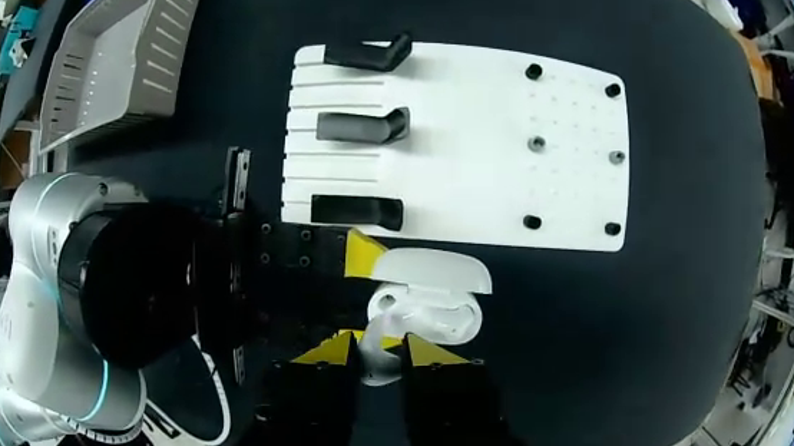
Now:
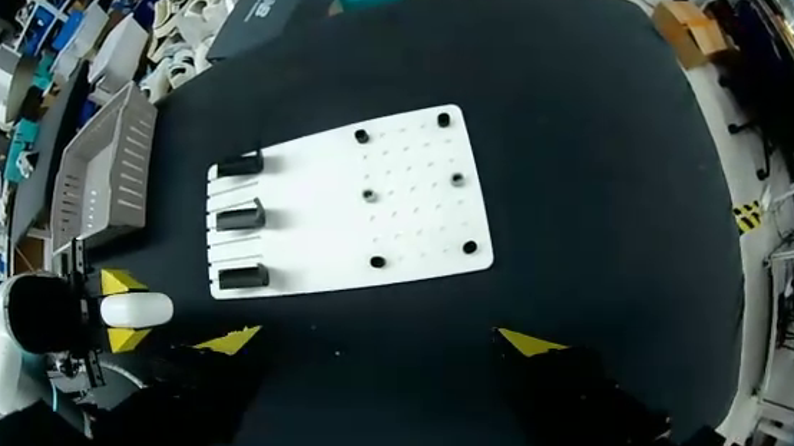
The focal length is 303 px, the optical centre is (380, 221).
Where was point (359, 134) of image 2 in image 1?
[533, 68]
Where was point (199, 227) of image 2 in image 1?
[273, 127]
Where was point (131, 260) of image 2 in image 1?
[144, 161]
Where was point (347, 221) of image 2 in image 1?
[507, 165]
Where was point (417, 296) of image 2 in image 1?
[554, 264]
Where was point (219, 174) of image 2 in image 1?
[323, 59]
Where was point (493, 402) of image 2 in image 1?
[577, 376]
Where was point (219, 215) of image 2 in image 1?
[324, 116]
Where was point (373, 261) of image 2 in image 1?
[528, 220]
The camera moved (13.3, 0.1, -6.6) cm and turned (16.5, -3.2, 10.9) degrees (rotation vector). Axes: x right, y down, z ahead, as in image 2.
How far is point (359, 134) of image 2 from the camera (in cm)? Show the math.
In image 1: (533, 68)
Lens distortion: too large to triangulate
Estimated depth ≈ 28.2 cm
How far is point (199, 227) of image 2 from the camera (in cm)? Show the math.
In image 1: (273, 127)
Lens distortion: too large to triangulate
Estimated depth ≈ 32.8 cm
